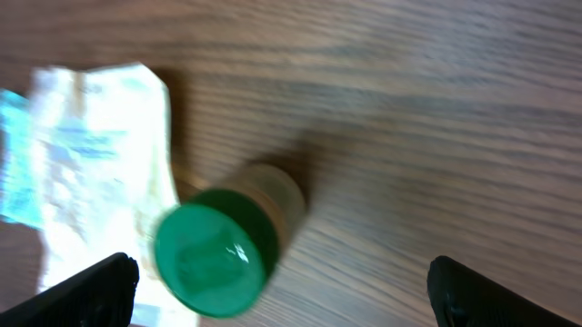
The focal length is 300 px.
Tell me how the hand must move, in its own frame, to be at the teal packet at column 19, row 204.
Left 25.0 cm; down 7.7 cm; forward 15.6 cm.
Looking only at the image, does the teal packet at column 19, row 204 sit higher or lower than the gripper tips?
Higher.
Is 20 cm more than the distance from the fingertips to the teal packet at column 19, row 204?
No.
